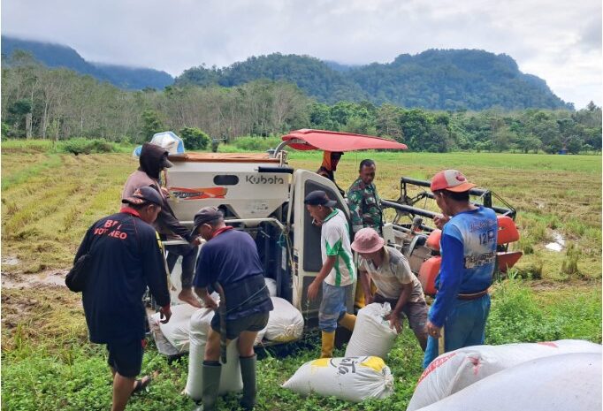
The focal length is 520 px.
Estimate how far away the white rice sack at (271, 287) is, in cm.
514.5
